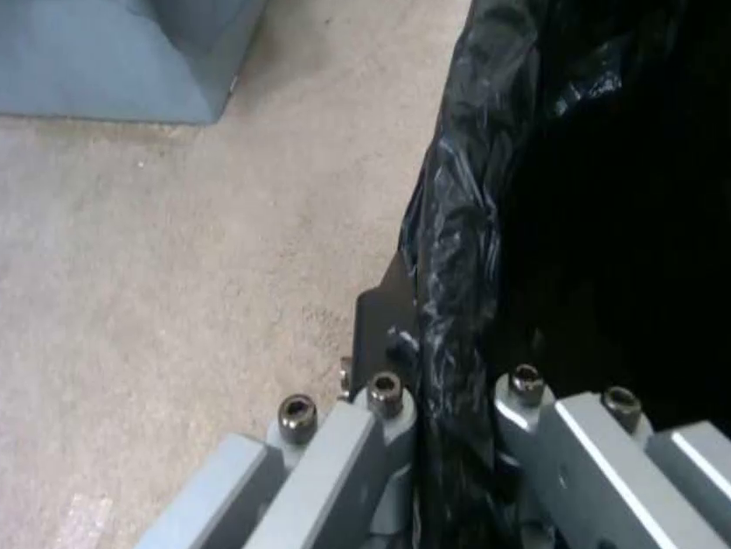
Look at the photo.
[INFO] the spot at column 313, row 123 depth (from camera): 56.4 cm
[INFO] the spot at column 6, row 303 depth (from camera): 53.5 cm
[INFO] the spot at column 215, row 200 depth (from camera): 54.1 cm
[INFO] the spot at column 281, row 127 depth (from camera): 57.2 cm
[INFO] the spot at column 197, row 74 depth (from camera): 53.2 cm
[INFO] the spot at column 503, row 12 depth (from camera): 13.1 cm
